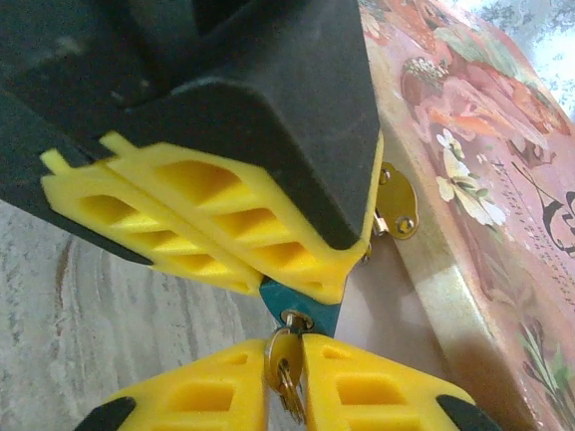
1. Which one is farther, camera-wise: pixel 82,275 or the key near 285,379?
It would be pixel 82,275.
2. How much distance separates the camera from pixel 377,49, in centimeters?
It's 13 cm away.
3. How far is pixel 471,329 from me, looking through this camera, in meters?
I'd estimate 0.09 m.
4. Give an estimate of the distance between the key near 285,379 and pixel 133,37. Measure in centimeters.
It comes to 7 cm.
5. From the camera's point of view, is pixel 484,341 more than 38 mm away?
Yes.
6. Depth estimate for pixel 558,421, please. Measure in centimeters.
That's 9 cm.
